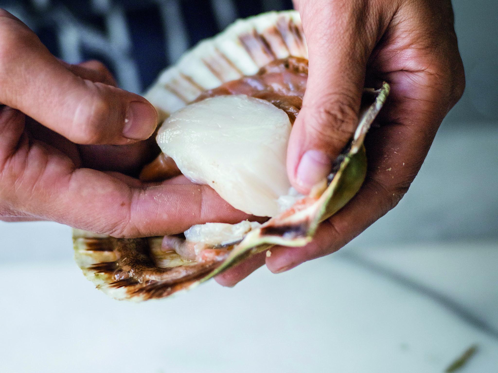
the scallop located at [227, 165] maximum length ... 12 cm.
